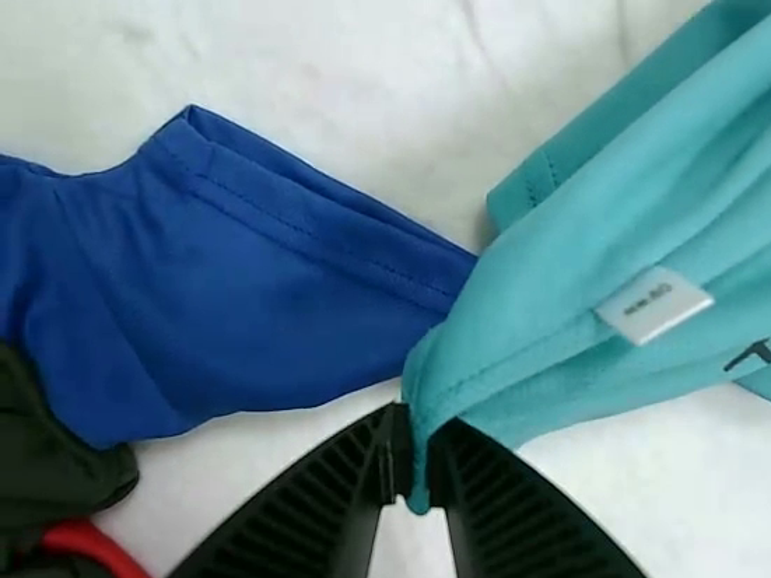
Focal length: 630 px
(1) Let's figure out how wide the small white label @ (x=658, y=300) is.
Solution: 1.8 centimetres.
